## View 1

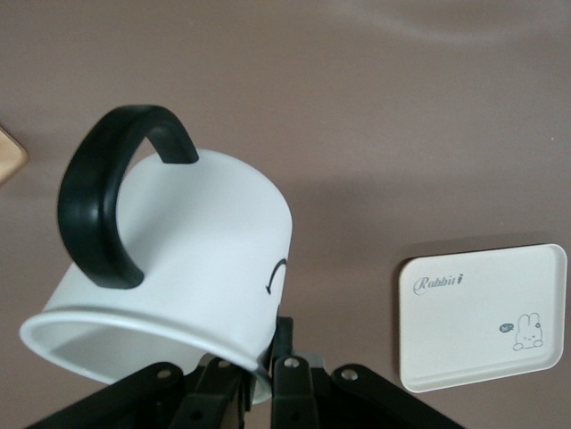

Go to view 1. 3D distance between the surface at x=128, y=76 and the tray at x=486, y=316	649 millimetres
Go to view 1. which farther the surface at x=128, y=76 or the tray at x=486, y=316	the tray at x=486, y=316
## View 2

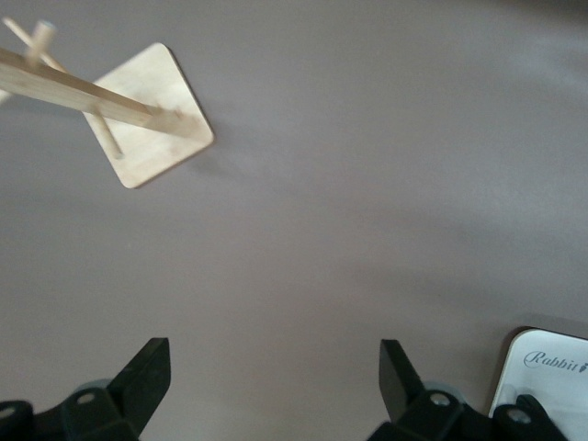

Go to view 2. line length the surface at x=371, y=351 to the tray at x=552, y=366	263 millimetres
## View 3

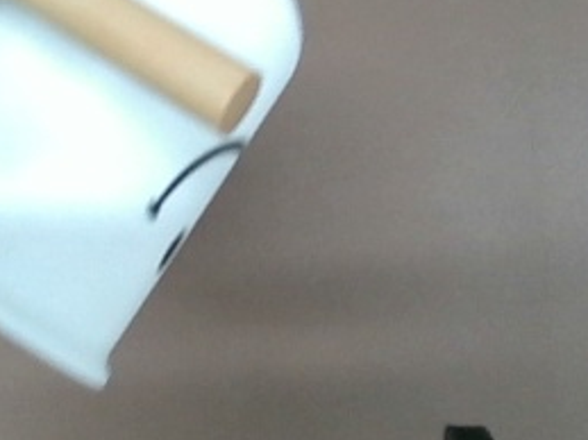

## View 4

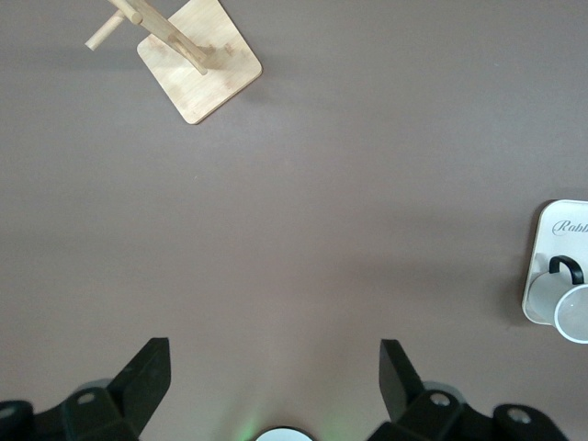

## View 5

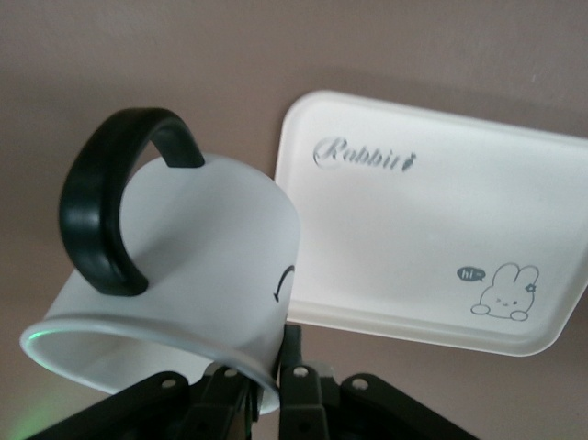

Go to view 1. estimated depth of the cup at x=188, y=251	120 millimetres
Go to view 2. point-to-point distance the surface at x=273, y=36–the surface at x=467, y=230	393 millimetres
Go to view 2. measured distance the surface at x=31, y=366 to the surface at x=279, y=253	480 millimetres
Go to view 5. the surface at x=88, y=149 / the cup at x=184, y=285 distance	49 millimetres
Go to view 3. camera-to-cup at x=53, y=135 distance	147 millimetres
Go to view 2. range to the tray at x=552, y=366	521 millimetres
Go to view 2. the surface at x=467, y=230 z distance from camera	512 millimetres
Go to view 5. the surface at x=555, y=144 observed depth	296 millimetres
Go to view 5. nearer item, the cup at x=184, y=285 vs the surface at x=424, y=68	the cup at x=184, y=285
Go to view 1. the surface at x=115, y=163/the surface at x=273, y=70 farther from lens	the surface at x=273, y=70
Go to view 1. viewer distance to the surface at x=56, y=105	424 millimetres
